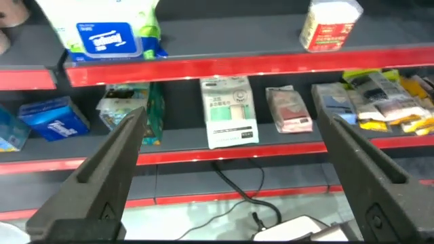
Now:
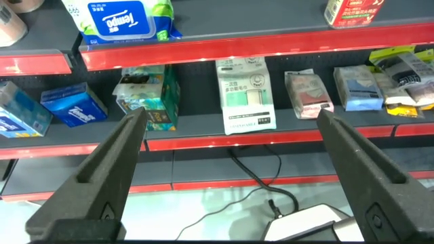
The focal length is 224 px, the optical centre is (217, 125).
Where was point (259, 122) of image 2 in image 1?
[242, 136]
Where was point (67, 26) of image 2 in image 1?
[52, 43]
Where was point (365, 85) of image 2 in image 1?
[339, 101]
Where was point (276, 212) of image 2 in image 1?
[259, 225]
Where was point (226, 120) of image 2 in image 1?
[210, 134]
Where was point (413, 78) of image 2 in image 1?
[382, 95]
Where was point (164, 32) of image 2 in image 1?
[151, 51]
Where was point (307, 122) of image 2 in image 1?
[288, 136]
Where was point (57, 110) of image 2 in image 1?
[37, 124]
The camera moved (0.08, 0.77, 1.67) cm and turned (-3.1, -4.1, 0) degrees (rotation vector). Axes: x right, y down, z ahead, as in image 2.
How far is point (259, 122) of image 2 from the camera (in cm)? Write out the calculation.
Match in image 1: (242, 136)
Lens distortion: small
With the camera's turn undone = (242, 136) rotated by (3.1, 4.1, 0) degrees = (258, 124)
Disparity in y = 124 - 122 = 2 px, too small to triangulate
Depth: about 73.6 cm
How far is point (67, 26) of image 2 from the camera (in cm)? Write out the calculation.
Match in image 1: (52, 43)
Lens distortion: small
With the camera's turn undone = (52, 43) rotated by (3.1, 4.1, 0) degrees = (72, 33)
Disparity in y = 33 - 26 = 7 px, too small to triangulate
Depth: about 47.2 cm
